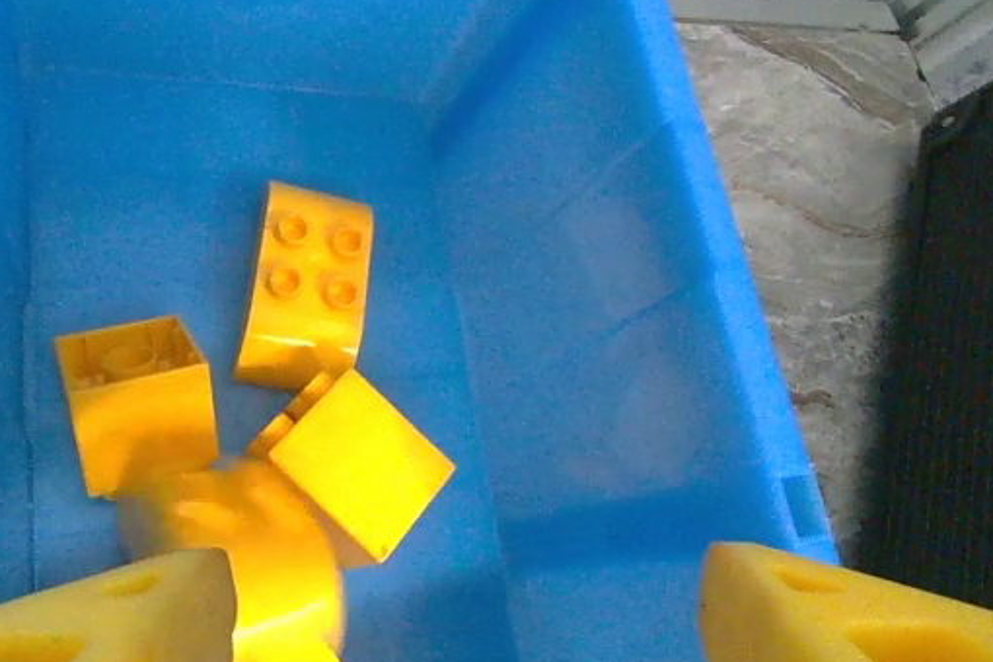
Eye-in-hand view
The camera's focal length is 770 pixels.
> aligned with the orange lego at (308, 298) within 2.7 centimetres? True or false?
false
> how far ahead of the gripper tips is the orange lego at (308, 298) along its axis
About 12.2 centimetres along the axis.
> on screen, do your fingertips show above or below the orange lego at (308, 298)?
In the 2D image, the fingertips are below the orange lego at (308, 298).
